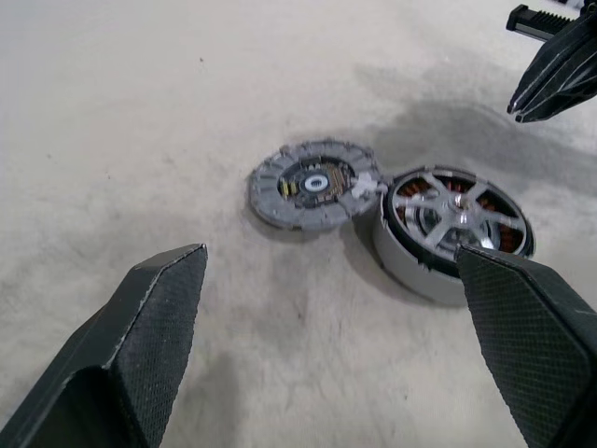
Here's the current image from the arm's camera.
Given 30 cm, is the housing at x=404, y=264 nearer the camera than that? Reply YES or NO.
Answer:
YES
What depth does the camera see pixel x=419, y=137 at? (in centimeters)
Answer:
31.2 cm
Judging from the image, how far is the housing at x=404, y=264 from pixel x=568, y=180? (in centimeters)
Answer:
19.5 cm
